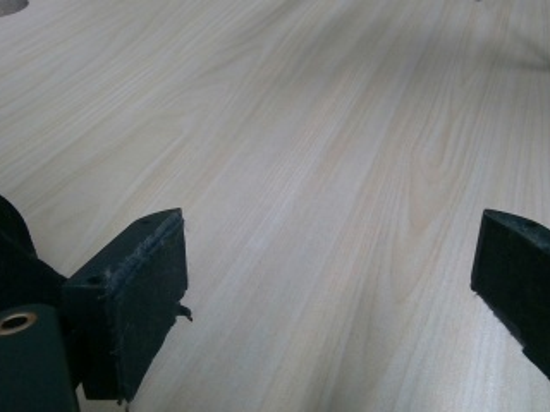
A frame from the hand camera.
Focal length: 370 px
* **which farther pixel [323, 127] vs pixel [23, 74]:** pixel [23, 74]
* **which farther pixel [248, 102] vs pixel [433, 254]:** pixel [248, 102]
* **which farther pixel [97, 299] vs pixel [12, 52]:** pixel [12, 52]
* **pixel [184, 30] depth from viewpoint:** 350 mm
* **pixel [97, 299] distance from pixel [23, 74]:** 321 mm
